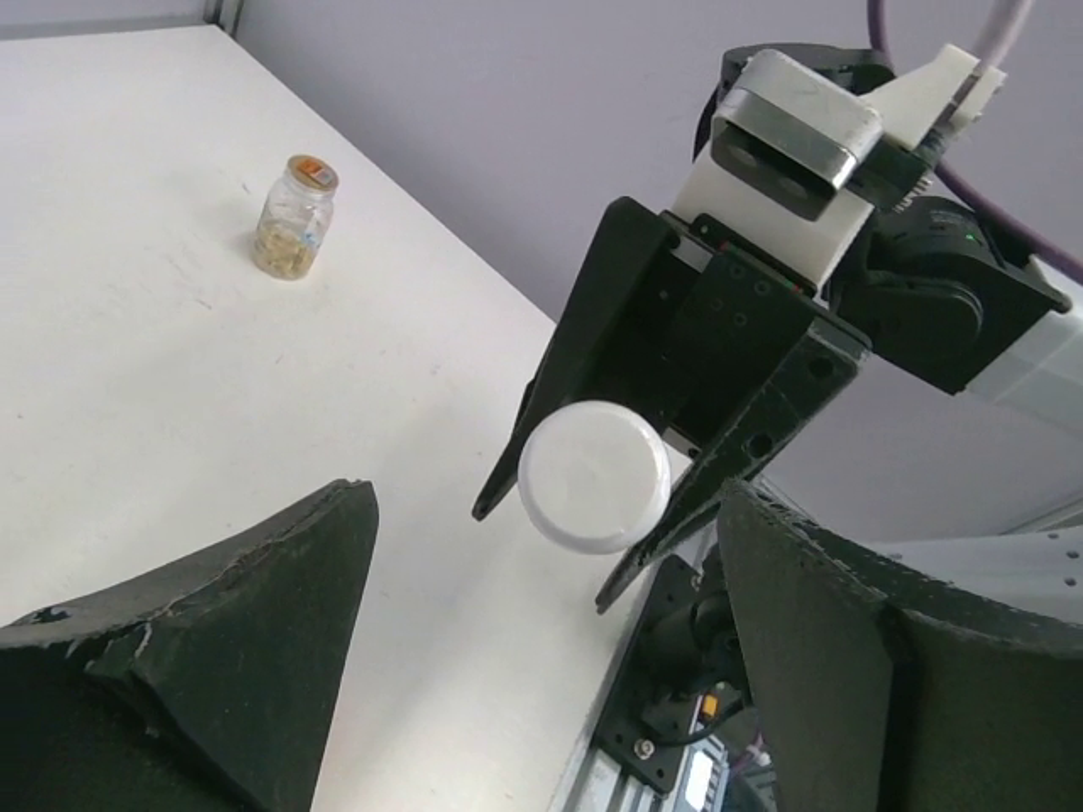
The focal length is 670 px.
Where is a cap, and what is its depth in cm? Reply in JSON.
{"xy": [593, 477], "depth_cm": 19.4}
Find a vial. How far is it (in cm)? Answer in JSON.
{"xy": [298, 212], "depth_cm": 51.3}
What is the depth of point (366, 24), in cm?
68.6
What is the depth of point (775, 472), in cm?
76.9
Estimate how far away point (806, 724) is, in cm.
9.5
